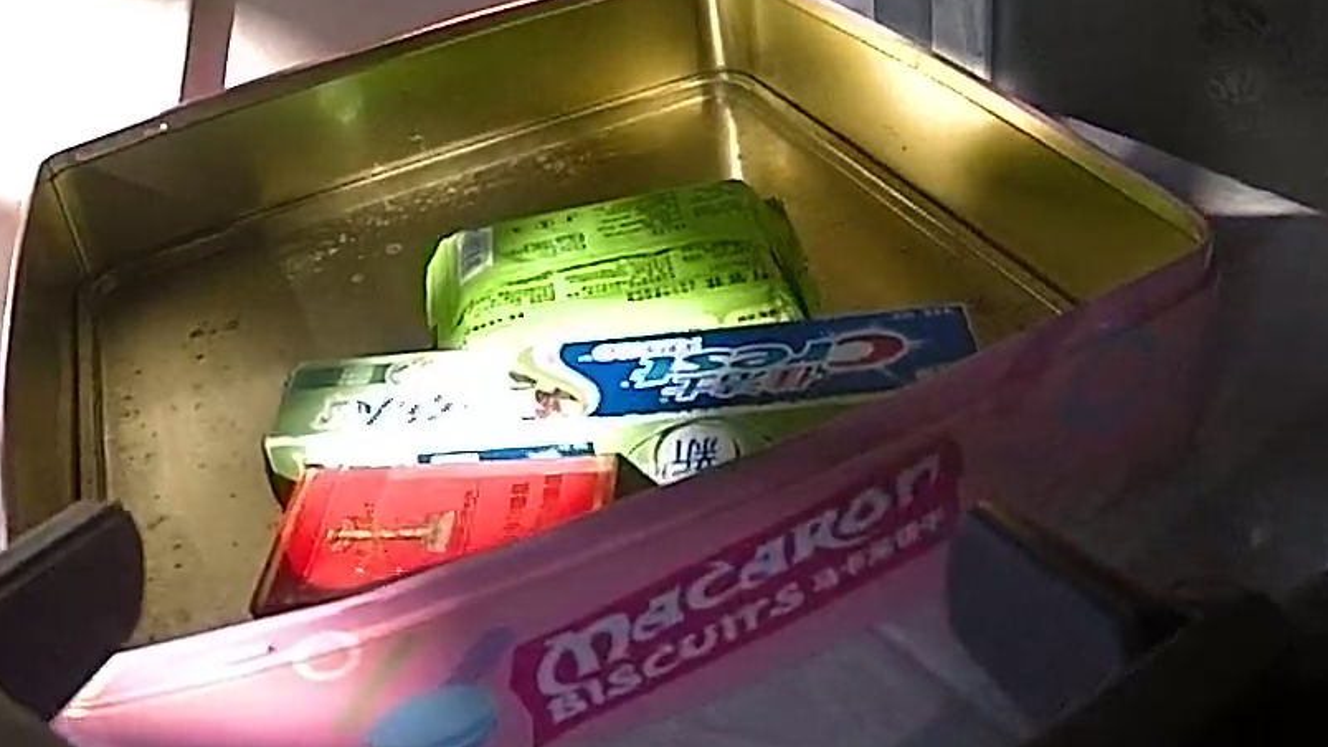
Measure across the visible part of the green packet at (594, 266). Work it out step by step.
Physical span ≈ 13.1 cm
Edge pixels: (424, 282), (799, 247)
Apparent span = √((799 − 424)² + (282 − 247)²) = 377 px
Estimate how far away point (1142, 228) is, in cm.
31.3
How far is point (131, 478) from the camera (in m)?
0.383
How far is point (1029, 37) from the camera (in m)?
0.657
